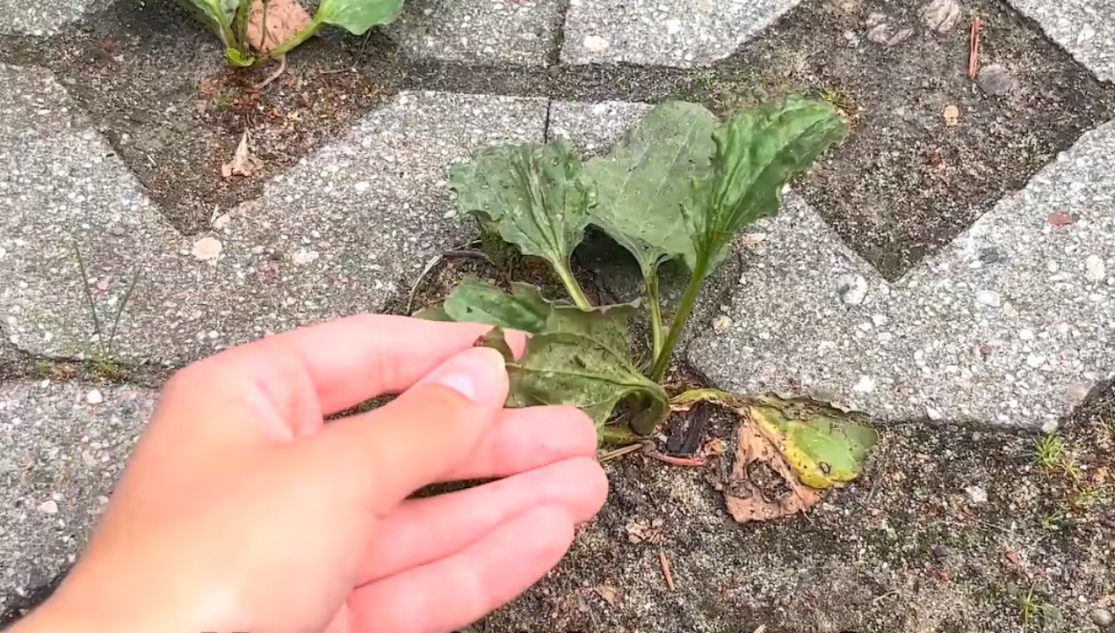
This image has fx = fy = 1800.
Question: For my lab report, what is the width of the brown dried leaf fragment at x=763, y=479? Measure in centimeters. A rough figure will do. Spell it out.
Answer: Two centimetres

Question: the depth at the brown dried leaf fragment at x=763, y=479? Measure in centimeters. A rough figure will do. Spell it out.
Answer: Fifty-two centimetres

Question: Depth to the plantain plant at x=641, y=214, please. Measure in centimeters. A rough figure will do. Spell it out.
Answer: Fifty-three centimetres

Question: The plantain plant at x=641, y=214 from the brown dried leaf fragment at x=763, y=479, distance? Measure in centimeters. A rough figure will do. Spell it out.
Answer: Nine centimetres

